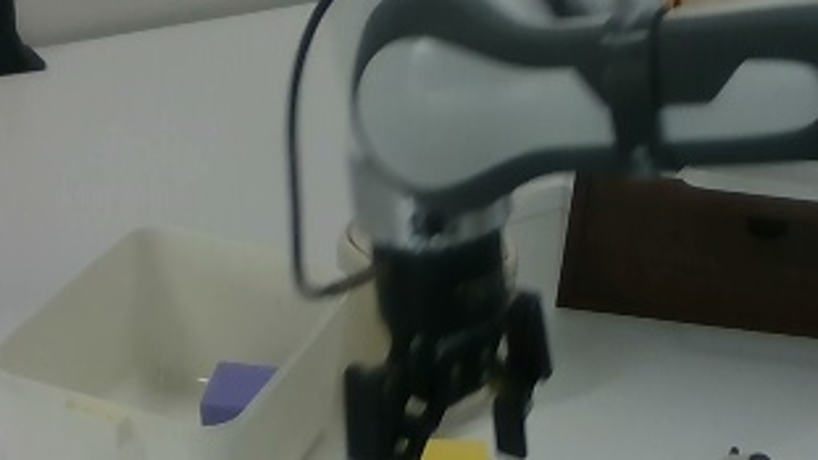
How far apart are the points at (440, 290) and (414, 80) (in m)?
0.192
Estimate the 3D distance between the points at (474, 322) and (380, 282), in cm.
5.7
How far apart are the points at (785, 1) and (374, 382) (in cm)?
32.8
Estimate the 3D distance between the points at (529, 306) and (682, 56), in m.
0.320
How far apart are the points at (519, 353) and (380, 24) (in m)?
0.315
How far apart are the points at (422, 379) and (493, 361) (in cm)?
5.0
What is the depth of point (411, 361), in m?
0.884
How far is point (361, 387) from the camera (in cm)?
87.5
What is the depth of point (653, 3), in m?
0.773
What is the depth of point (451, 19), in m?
0.684
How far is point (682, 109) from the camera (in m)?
0.646
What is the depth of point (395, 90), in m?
0.694
